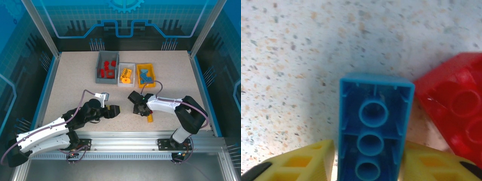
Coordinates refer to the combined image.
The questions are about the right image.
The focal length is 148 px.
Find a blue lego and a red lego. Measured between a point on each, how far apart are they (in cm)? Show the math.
Blue lego: pixel (372, 124), depth ~ 6.9 cm
Red lego: pixel (455, 109), depth ~ 6.4 cm
Difference in the image plane ~ 3.7 cm
Depth difference = 6.9 - 6.4 = 0.5 cm
Straight-line distance = sqrt(difference in the image plane**2 + depth difference**2) = sqrt(3.7**2 + 0.5**2) = 3.7 cm
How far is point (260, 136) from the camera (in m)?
0.101
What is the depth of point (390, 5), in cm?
7.5
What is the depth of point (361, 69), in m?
0.084
